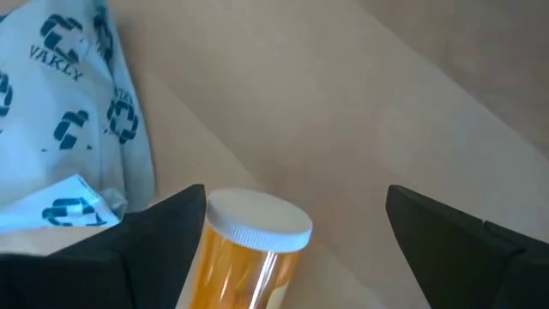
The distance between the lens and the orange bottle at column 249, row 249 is 10.0 centimetres.
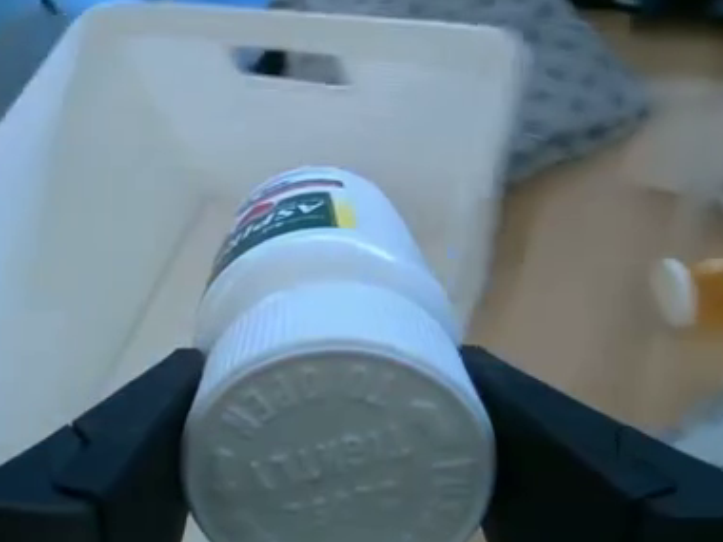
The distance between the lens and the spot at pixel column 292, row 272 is 9.9 centimetres.
